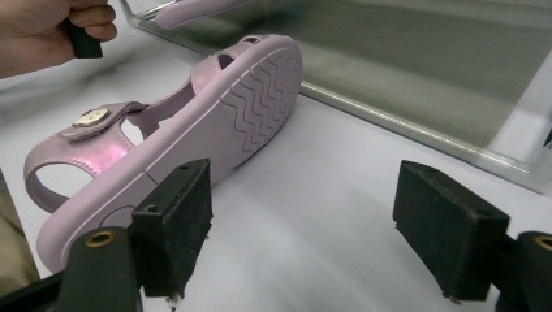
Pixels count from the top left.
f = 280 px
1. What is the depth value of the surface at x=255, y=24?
0.344 m
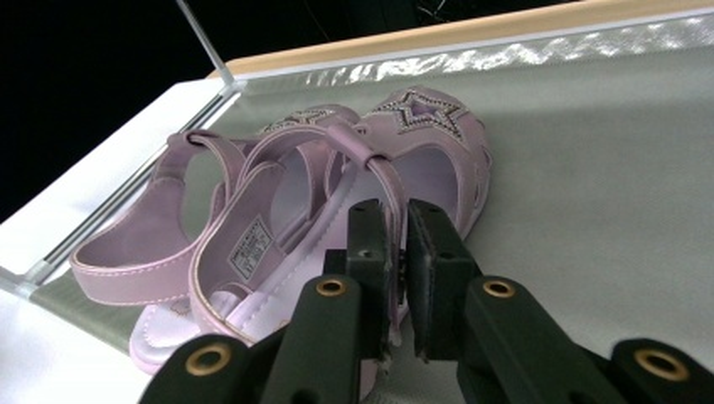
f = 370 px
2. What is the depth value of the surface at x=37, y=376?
0.206 m
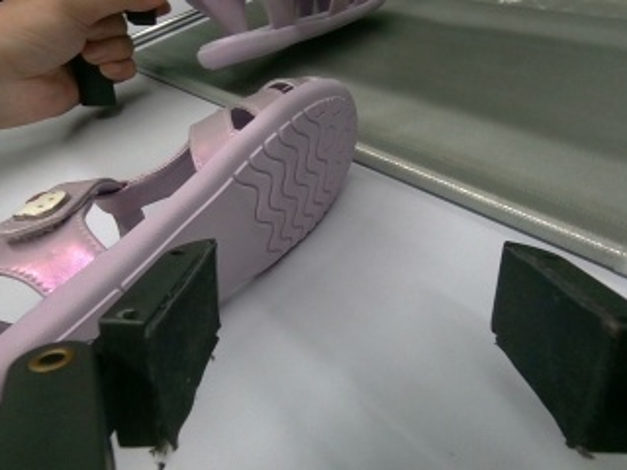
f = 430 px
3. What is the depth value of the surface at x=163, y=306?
0.071 m
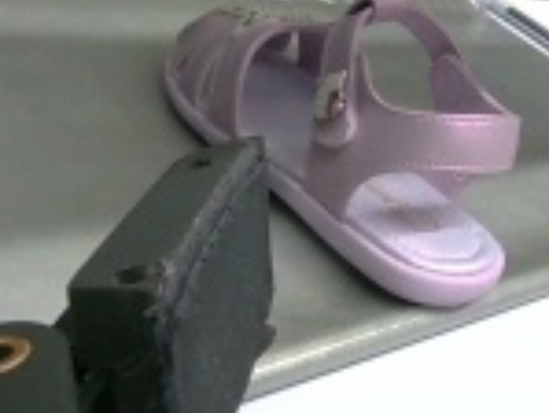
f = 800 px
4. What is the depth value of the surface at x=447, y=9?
0.516 m
